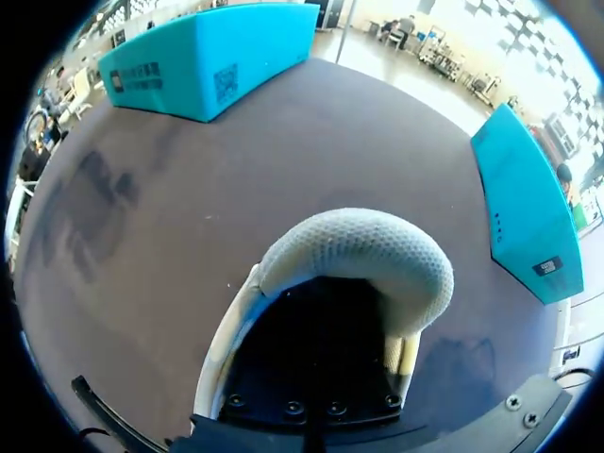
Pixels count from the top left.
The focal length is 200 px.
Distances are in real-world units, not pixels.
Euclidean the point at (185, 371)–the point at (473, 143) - 0.573 m
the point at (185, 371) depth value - 0.098 m
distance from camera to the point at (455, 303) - 0.159 m
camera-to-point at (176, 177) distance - 0.156 m
